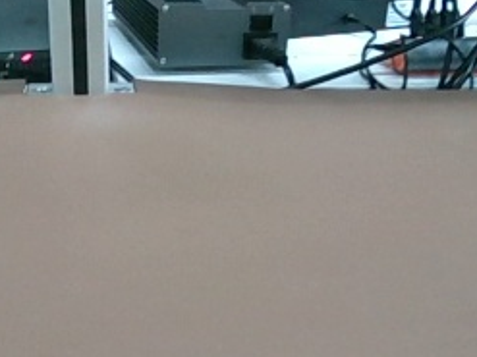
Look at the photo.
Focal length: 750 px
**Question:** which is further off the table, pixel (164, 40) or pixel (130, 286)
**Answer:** Pixel (164, 40).

